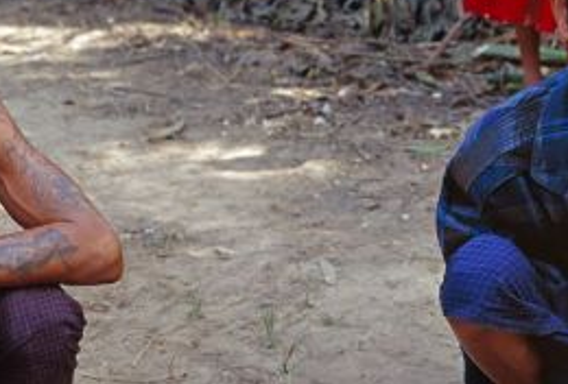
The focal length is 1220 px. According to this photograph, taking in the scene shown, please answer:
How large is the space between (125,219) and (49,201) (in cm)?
178

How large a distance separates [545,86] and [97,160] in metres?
2.48

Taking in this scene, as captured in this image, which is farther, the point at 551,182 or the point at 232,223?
the point at 232,223

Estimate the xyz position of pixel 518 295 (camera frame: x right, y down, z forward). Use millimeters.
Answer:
(429, 190, 2250)

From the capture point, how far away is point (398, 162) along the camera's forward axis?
4.55 metres

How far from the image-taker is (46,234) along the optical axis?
214 cm

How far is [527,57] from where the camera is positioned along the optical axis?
489 centimetres

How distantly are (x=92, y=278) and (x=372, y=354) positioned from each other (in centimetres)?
111

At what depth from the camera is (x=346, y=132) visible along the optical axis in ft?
16.1

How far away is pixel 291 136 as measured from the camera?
4864 mm

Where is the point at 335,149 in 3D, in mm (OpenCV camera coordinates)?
(196, -164, 4703)

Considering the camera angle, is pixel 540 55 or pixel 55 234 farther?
pixel 540 55

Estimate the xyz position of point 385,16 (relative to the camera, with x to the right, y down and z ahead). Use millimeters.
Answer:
(521, -904, 6304)

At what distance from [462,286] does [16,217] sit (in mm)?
840

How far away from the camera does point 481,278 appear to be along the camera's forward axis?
225 centimetres

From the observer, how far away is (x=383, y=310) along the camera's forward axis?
10.8ft

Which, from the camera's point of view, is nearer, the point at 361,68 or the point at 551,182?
the point at 551,182

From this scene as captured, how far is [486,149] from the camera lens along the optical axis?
2389 millimetres

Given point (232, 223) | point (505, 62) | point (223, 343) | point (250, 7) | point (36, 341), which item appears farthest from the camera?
point (250, 7)

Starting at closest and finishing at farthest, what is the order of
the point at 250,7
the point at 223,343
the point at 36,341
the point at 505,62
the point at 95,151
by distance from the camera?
the point at 36,341 → the point at 223,343 → the point at 95,151 → the point at 505,62 → the point at 250,7

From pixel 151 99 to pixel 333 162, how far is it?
3.79 ft

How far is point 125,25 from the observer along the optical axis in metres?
6.72

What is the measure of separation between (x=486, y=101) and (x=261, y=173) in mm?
1325
